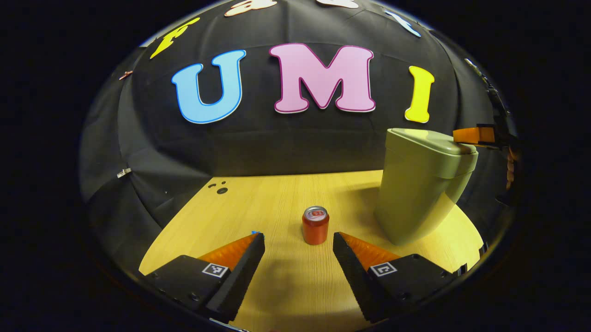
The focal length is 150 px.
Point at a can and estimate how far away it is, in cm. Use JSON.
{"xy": [315, 218], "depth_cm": 30.2}
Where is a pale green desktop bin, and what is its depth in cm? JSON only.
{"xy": [417, 148], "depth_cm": 18.3}
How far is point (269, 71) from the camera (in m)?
0.39
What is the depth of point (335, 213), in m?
0.44
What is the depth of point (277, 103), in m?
0.46
